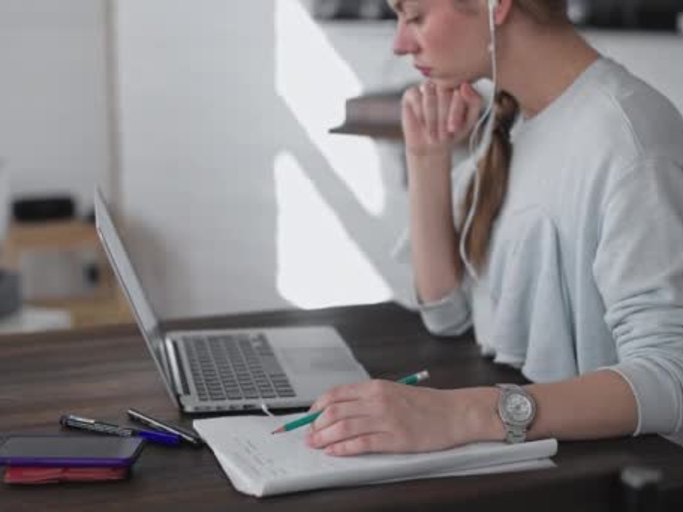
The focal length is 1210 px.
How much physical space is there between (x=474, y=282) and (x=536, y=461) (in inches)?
20.7

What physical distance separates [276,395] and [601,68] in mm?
565

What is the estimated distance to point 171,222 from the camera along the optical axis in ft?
13.5

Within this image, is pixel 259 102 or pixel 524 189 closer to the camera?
pixel 524 189

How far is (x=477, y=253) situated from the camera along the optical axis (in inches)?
63.7

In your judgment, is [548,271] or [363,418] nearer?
[363,418]

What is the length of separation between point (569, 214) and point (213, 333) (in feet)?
1.60

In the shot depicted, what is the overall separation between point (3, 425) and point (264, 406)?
27 cm

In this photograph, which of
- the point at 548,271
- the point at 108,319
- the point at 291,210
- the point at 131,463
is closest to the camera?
the point at 131,463

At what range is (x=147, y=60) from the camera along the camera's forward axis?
13.5 feet

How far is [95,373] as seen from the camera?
1.43m

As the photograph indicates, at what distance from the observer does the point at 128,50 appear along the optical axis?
166 inches

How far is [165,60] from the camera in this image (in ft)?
13.2

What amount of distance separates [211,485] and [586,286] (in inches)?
21.4

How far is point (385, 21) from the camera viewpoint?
2935mm

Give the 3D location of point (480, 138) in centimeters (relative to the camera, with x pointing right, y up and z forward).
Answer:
(23, 20, 203)

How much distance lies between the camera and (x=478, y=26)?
1475 mm

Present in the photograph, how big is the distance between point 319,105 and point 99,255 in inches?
62.0

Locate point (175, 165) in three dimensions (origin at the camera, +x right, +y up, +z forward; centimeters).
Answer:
(-56, 30, 406)

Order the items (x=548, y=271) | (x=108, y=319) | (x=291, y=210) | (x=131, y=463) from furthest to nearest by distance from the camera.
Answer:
(x=108, y=319)
(x=291, y=210)
(x=548, y=271)
(x=131, y=463)

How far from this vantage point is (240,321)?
168cm

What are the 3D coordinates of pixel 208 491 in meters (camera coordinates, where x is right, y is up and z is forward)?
(-0.12, -0.21, 1.07)
